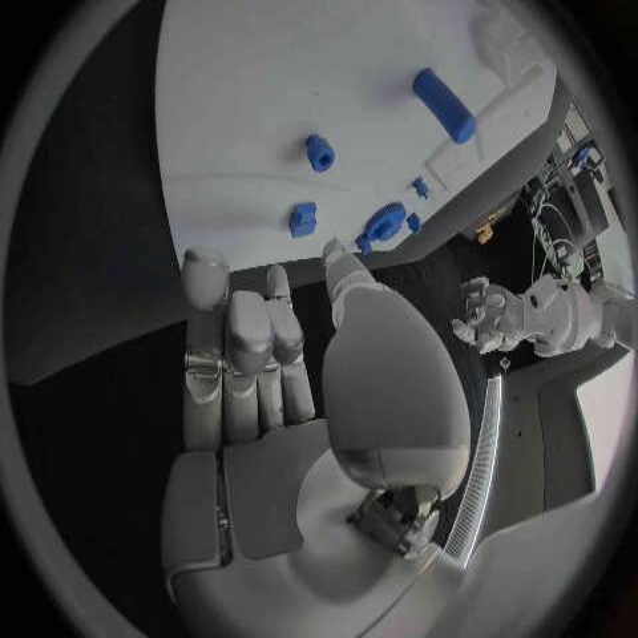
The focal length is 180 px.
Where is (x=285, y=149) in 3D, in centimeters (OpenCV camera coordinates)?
(-1.6, -7.5, 8.1)

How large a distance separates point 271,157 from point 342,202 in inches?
3.86

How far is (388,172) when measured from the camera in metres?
0.142

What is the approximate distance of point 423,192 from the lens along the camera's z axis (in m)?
0.164

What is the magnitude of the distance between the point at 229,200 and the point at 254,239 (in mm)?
54

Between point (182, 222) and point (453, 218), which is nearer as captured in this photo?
point (182, 222)

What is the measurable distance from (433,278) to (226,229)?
67.88 inches

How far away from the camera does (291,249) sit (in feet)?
0.671

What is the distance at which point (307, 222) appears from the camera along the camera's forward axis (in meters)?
0.151

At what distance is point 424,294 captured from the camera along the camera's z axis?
1.227 meters

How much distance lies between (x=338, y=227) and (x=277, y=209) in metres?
0.092

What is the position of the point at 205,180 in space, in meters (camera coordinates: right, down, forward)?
(-0.065, -0.066, 0.082)

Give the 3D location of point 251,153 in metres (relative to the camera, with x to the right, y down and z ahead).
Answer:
(-0.033, -0.069, 0.075)

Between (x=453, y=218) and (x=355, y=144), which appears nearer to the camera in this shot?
(x=355, y=144)

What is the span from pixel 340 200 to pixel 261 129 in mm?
107

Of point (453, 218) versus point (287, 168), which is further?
point (453, 218)

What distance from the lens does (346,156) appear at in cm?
10.3

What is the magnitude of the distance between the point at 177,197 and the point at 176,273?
9.0cm

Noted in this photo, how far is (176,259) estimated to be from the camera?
133 millimetres

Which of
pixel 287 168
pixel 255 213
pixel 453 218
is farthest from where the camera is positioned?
pixel 453 218

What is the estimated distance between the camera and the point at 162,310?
18.3 cm

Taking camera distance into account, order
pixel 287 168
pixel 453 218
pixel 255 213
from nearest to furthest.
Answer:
pixel 287 168 < pixel 255 213 < pixel 453 218

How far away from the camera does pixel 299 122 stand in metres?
0.070
